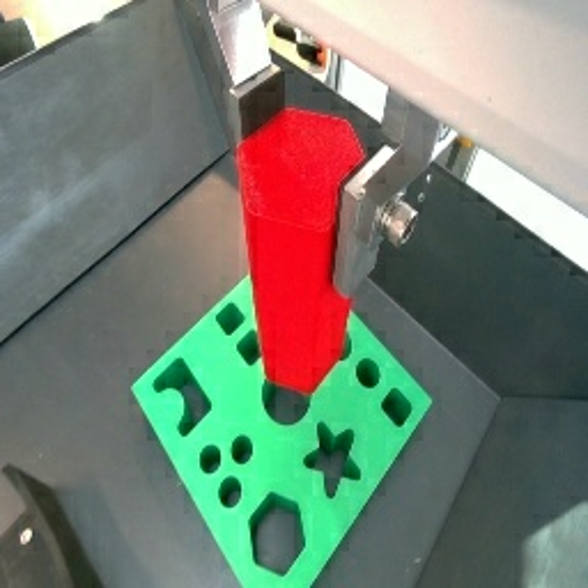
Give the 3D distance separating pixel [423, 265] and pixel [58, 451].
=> 457 millimetres
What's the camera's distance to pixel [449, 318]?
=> 442 millimetres
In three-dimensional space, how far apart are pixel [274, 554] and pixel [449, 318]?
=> 288 millimetres
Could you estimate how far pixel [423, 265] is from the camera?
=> 439 millimetres
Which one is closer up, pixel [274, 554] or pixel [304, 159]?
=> pixel [304, 159]
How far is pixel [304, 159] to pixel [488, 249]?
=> 321 millimetres
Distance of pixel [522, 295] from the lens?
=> 369 millimetres
